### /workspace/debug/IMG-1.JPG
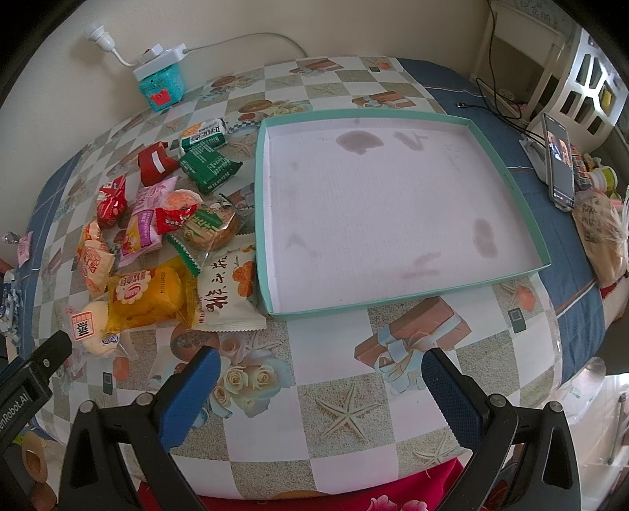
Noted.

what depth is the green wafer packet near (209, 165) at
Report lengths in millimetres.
228 mm.
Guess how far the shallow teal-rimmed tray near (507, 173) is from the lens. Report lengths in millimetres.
214 mm.
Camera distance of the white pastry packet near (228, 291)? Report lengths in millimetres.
182 mm.
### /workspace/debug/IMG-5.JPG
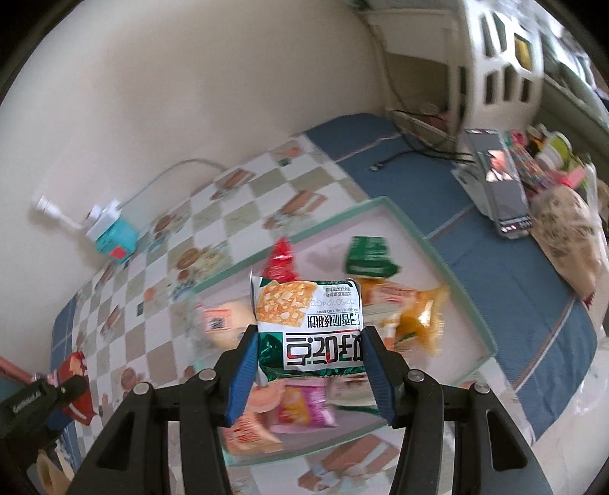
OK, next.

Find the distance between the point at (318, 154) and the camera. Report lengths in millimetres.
421 mm.
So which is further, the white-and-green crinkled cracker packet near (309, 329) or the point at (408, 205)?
The point at (408, 205).
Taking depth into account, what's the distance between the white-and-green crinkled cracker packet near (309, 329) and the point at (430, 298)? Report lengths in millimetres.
139 mm.
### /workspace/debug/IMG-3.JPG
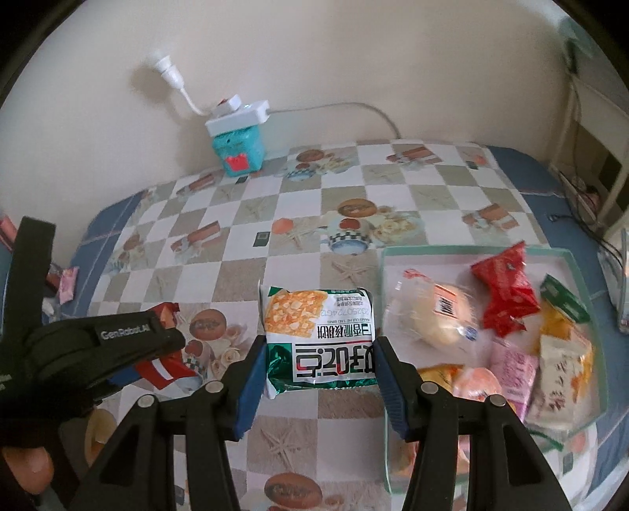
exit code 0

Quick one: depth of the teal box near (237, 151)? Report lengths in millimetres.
373 mm.
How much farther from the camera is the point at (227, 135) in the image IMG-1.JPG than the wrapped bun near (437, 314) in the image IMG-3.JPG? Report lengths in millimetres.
105 mm.
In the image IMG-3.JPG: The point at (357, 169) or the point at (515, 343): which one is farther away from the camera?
The point at (357, 169).
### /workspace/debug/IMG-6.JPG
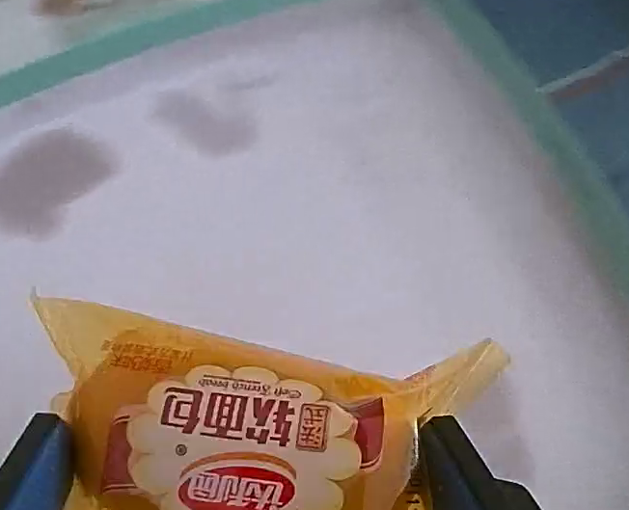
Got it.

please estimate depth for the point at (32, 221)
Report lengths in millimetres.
204 mm.
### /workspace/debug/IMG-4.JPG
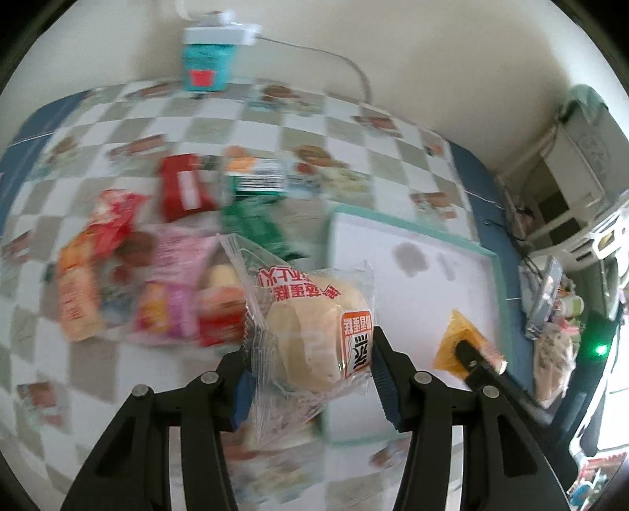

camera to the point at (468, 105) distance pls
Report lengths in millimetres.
363 mm.
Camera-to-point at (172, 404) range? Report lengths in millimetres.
62 mm.
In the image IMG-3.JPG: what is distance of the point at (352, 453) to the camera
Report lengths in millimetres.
169 mm.
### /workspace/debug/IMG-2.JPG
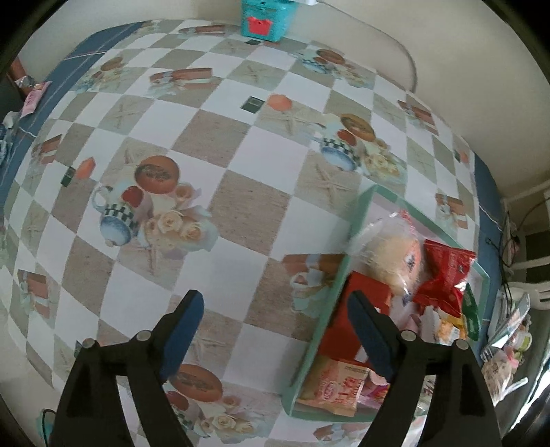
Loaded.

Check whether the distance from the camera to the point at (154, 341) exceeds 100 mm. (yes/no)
No.
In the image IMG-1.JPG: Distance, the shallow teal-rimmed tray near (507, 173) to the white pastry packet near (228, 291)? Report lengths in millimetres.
342 mm.
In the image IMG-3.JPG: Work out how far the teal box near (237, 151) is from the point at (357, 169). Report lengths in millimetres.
212 mm.
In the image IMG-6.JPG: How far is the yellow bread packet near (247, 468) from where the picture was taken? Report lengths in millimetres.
102 mm.
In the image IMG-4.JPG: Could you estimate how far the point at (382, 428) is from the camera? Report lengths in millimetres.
204 mm.
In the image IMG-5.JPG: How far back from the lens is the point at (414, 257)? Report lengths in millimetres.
261 mm.
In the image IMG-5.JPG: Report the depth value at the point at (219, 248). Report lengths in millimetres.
360 mm.
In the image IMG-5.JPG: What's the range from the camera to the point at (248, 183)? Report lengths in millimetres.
433 mm.
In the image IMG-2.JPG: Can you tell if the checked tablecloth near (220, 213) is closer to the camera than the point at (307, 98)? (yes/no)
Yes.
